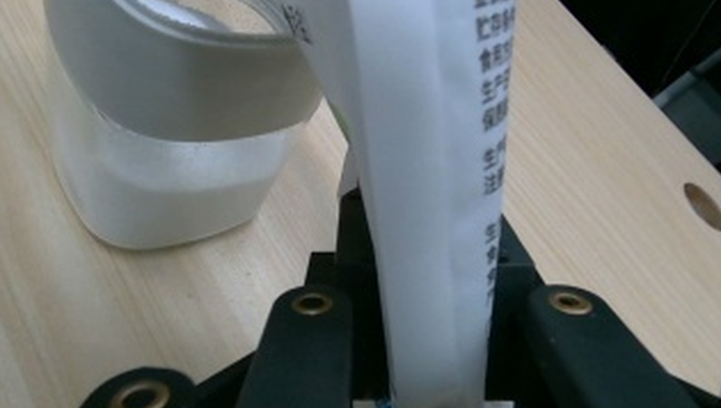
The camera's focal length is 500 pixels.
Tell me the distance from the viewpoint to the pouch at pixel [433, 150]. 5.6 cm.
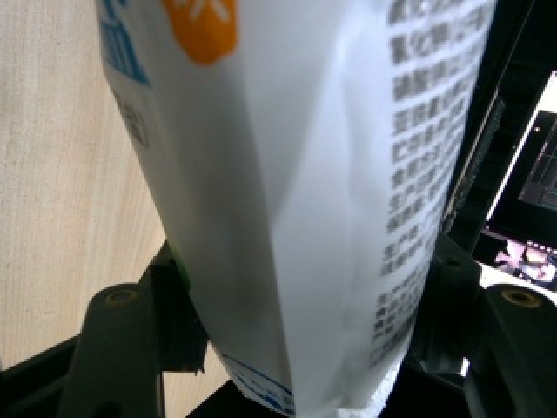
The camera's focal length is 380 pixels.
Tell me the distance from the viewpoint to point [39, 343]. 20.4 cm.
